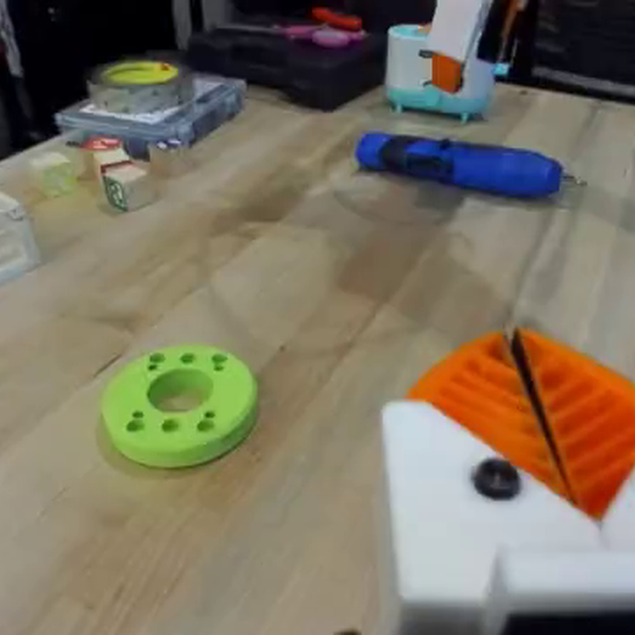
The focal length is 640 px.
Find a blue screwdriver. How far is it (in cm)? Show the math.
Position in the image: (505, 170)
Opposite edges: (357, 150), (575, 181)
Apparent span = sqrt((575 - 357)**2 + (181 - 150)**2) = 220 px
Real span ~ 23.1 cm
Depth = focal length * real span / apparent span = 640 * 23.1 / 220 = 67.2 cm
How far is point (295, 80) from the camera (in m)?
0.80
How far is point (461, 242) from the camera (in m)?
0.56
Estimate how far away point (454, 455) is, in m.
0.12
